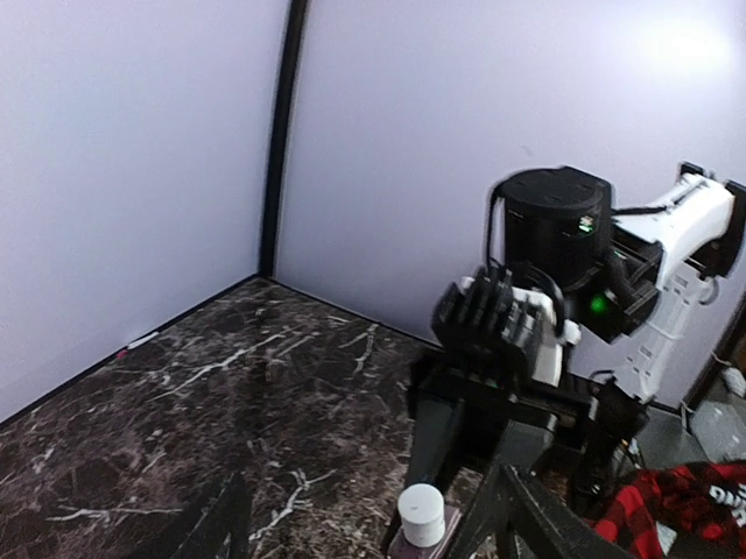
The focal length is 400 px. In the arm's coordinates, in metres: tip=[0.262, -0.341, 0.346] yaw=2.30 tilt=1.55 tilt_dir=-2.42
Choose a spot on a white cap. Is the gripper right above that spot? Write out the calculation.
White cap: at (421, 501)
Spot straight below the gripper: below the picture
Gap right in the picture: about 0.022 m
Gap up in the picture: about 0.019 m
Picture right, in the arm's axes = (cos(yaw), sin(yaw)) = (cos(2.30), sin(2.30)) = (-0.666, 0.746)
Picture up, in the arm's axes = (-sin(yaw), cos(yaw)) = (-0.746, -0.666)
Move = gap right * picture right + gap up * picture up = 0.022 * (-0.666, 0.746) + 0.019 * (-0.746, -0.666) = (-0.029, 0.004) m
Goal = tip + move = (0.262, -0.341) + (-0.029, 0.004) = (0.233, -0.337) m
Length of the move = sqrt((-0.029)^2 + 0.004^2) = 0.029 m
Lined up (within 0.02 m)? 0.029 >= 0.02, so no
